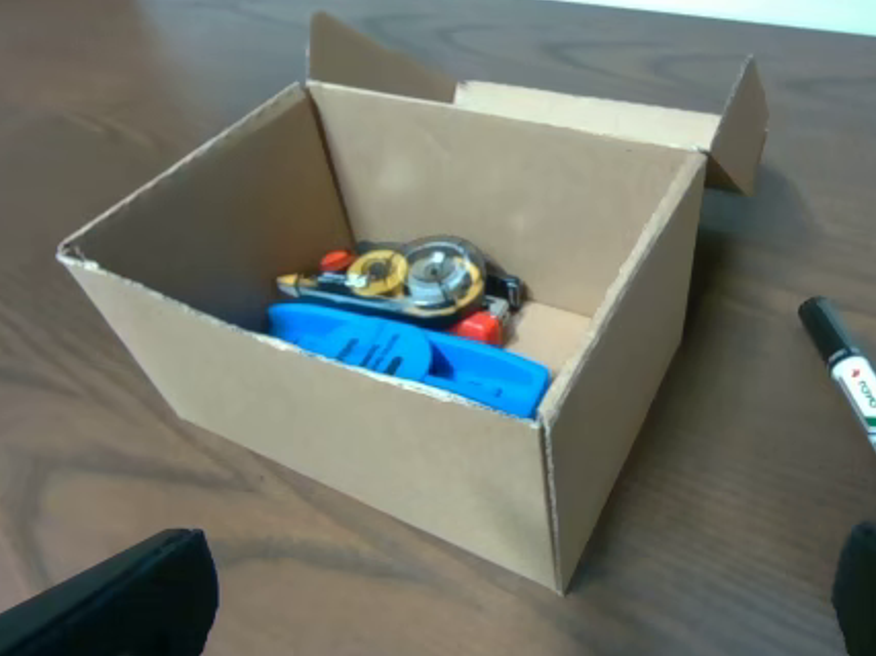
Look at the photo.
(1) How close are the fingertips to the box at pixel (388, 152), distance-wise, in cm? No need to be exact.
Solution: 25
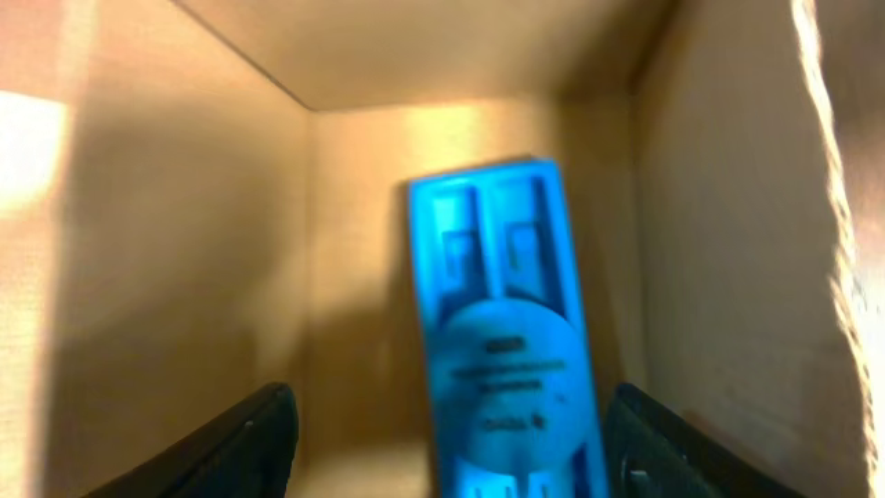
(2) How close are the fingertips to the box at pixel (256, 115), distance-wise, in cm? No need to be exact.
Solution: 12
